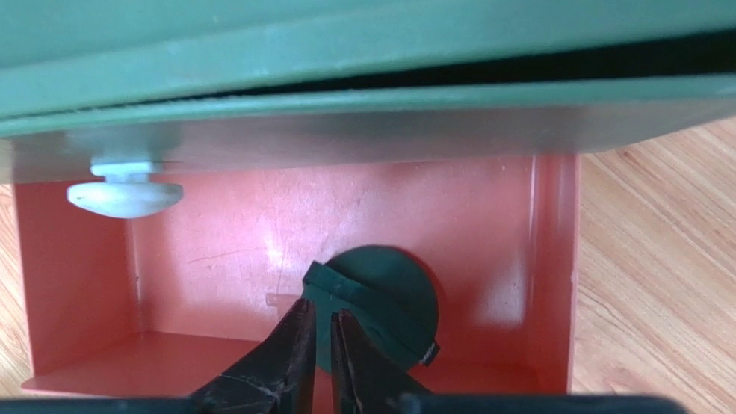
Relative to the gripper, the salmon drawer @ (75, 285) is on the left.
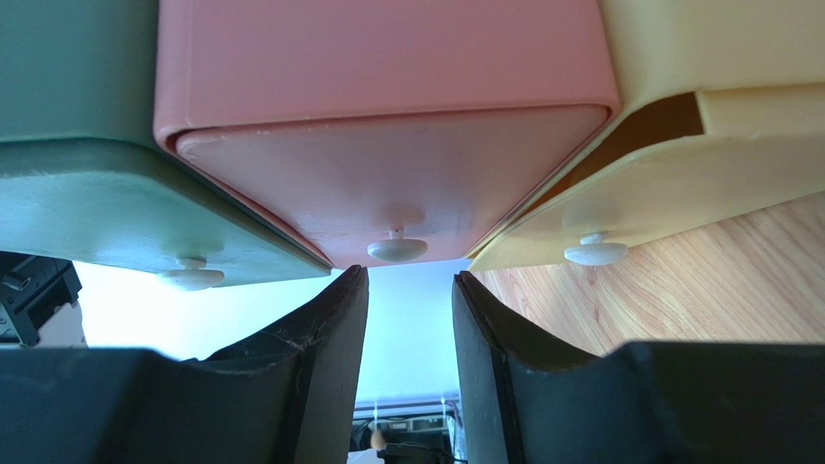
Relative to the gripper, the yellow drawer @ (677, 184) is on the right.
